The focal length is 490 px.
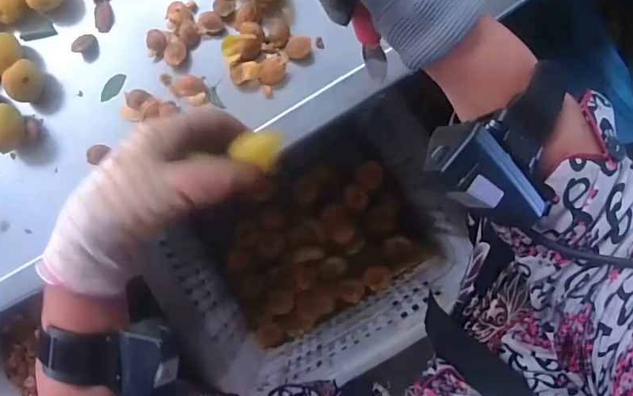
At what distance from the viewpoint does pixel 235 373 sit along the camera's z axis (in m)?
0.583

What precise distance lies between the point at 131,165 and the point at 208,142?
0.167 ft

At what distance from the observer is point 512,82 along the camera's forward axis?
234mm

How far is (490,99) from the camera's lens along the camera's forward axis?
9.65 inches

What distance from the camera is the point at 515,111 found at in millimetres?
235

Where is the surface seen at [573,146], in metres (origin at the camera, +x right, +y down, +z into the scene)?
(0.145, -0.023, 0.246)

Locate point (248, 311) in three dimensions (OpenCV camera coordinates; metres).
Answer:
(-0.102, 0.181, 0.765)

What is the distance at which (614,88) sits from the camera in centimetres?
46.6

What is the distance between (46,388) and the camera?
27.5cm

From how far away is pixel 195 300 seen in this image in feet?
1.950

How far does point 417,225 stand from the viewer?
0.750m

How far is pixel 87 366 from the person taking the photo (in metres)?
0.277

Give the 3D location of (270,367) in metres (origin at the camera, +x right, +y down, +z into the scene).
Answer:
(-0.057, 0.241, 0.671)
